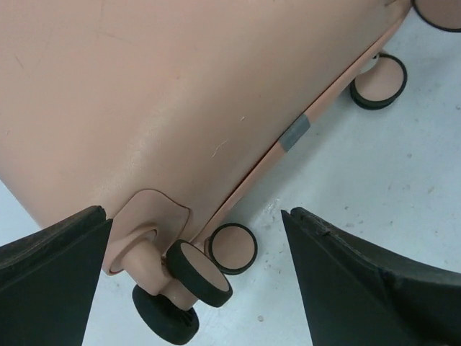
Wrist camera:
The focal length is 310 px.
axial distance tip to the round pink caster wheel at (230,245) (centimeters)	8
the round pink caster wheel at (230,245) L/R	right
